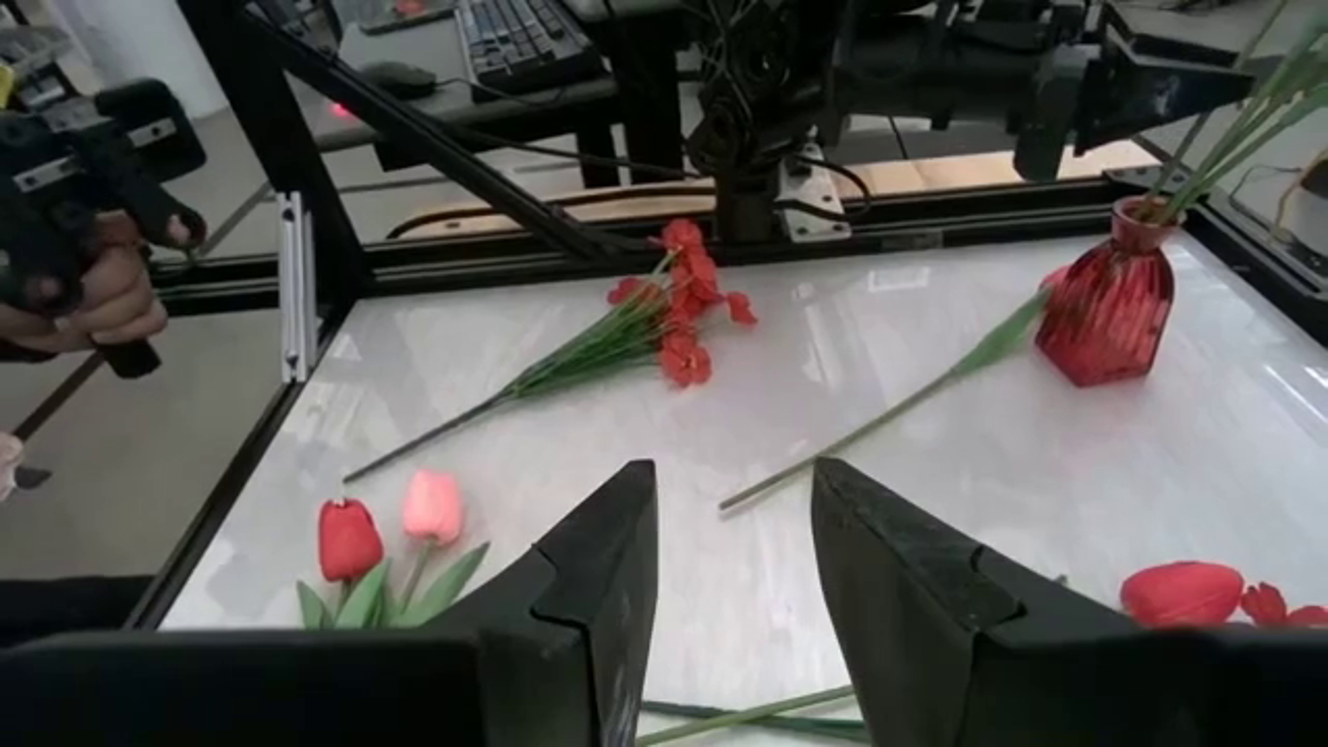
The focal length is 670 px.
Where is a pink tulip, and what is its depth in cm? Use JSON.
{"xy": [436, 511], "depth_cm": 38.1}
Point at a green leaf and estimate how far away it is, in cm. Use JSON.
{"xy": [357, 613], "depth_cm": 34.0}
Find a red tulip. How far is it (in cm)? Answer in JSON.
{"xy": [1183, 594], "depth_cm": 28.9}
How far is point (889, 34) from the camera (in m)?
0.35
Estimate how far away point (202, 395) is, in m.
1.89
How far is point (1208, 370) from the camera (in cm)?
43.3
